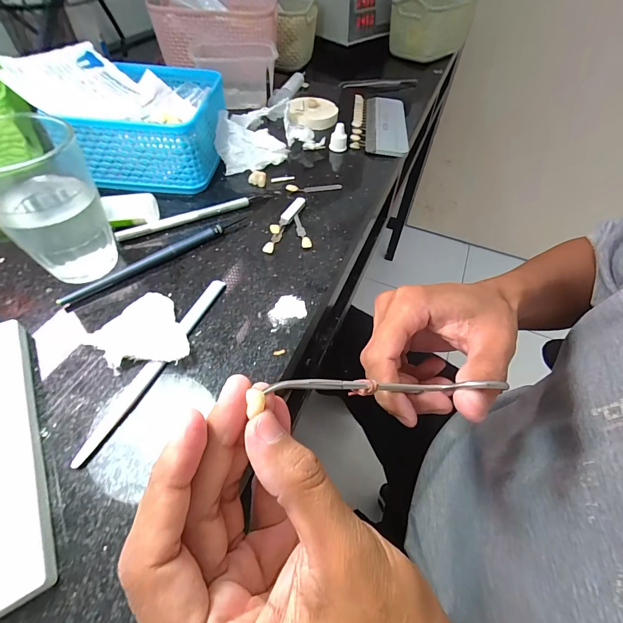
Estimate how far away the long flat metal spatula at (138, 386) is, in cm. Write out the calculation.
Edge pixels: (223, 280), (72, 468)
Physical span ~ 15.3 cm
Apparent span = sqrt((223 - 72)**2 + (468 - 280)**2) = 241 px
Focal length ~ 340 px
Distance = focal length * physical span / apparent span = 340 * 15.3 / 241 = 21.6 cm
